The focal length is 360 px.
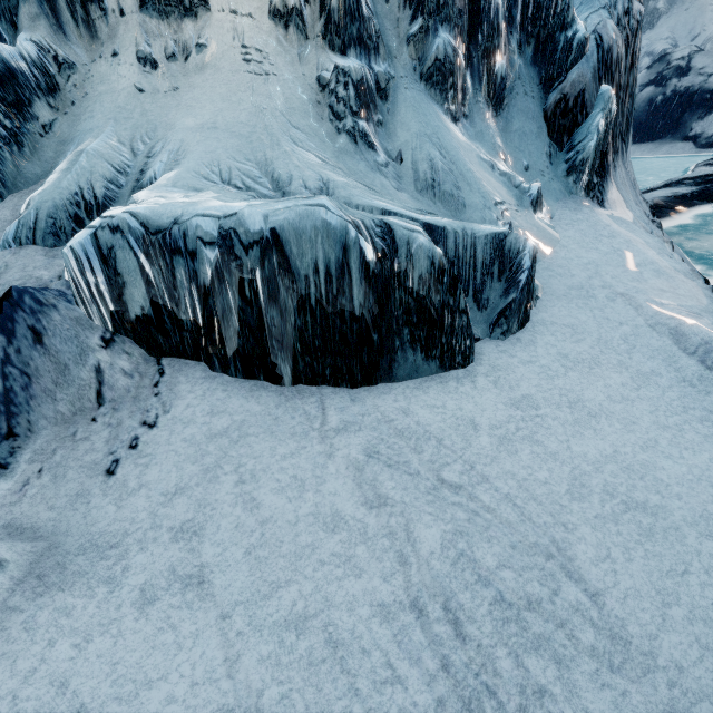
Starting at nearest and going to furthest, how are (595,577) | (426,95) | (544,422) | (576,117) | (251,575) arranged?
(251,575)
(595,577)
(544,422)
(426,95)
(576,117)

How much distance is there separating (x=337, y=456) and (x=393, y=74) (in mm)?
5923

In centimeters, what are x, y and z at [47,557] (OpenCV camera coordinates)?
(-182, 118, 209)

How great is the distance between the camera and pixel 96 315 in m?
2.74

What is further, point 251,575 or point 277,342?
point 277,342

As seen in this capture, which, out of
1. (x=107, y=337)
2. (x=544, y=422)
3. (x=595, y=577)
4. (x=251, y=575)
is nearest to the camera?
(x=251, y=575)

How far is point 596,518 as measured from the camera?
104 inches

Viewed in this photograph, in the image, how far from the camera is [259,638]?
1.94 m

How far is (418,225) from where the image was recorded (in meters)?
2.93

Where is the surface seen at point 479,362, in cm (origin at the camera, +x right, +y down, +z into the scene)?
(125, 6, 362)

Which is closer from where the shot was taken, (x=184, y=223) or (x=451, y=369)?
(x=184, y=223)

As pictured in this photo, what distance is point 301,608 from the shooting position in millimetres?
2043

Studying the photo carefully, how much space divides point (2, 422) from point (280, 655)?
7.73 ft

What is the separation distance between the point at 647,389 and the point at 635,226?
520 cm

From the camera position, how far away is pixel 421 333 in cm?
322

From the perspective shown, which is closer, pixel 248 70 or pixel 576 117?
pixel 248 70

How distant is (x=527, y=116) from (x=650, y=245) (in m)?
3.41

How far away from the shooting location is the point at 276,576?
7.01ft

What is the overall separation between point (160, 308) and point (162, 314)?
0.18 ft

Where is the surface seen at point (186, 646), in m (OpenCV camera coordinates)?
(-0.90, 1.53, 1.88)

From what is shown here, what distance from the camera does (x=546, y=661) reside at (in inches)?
79.4

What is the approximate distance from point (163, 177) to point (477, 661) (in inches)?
183

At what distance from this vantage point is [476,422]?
10.2ft
